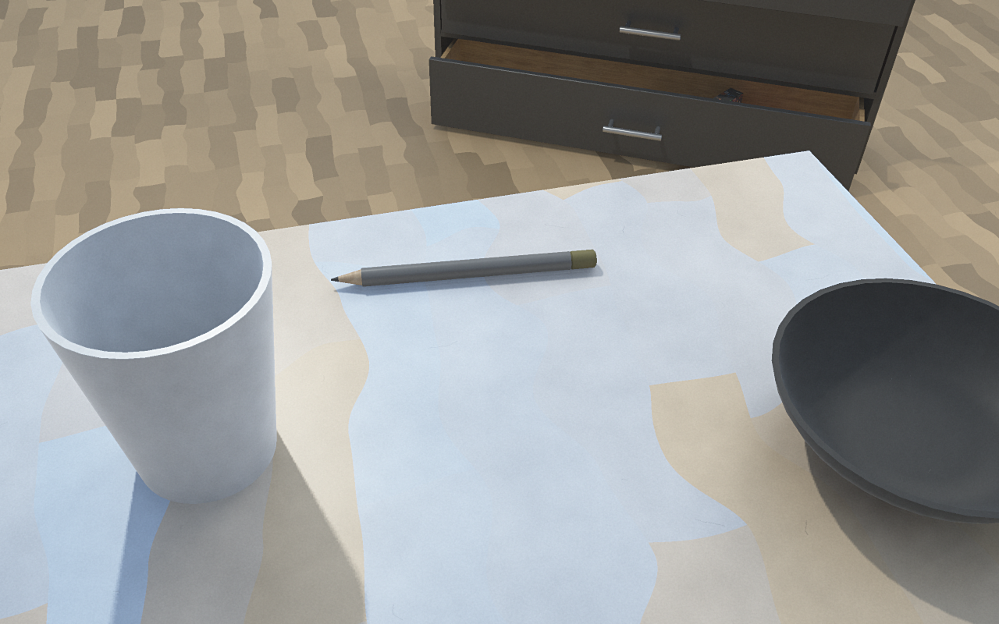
Query: What's the depth to the bowl seen at (898, 392)? No need to be exact.
Result: around 42 cm
Query: Tell me: the spot at pixel (222, 422) or the pen seen at (470, 268), which is nearer the camera?
Result: the spot at pixel (222, 422)
Query: how far the bowl seen at (898, 392) from the cup seen at (164, 299)
No need to be exact.
Result: around 33 cm
Query: What distance separates the cup seen at (164, 299) from the camera? No need to be exact.
Result: around 38 cm
Query: Depth to the spot at pixel (388, 155), please. No need to be exact.
Result: around 169 cm
Query: Is the spot at pixel (561, 70) at less than 400 cm from the camera?
Result: yes
Query: Distance from the pen seen at (470, 268) to the spot at pixel (893, 110)? No need to be exact.
Result: around 164 cm
Query: Which of the spot at pixel (638, 100) or the spot at pixel (893, 110) is the shorter distance from the camera?
Result: the spot at pixel (638, 100)
